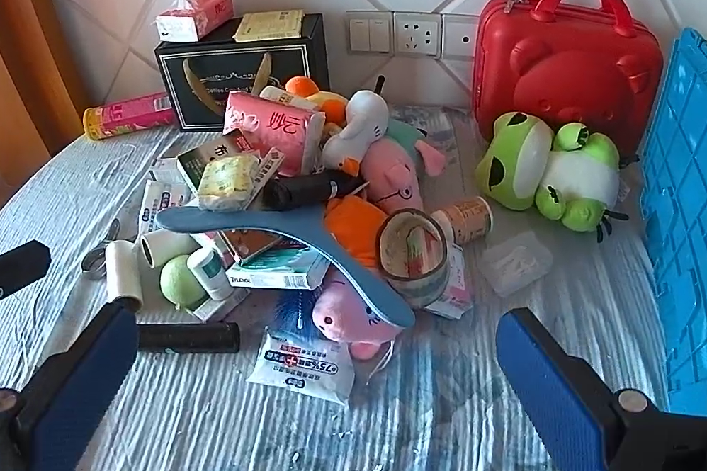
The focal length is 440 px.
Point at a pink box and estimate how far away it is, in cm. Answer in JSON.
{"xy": [268, 124], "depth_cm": 51.9}
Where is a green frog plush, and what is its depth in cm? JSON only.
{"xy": [567, 175], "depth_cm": 51.8}
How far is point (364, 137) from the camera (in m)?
0.53
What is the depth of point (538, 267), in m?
0.49
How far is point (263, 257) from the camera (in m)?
0.47
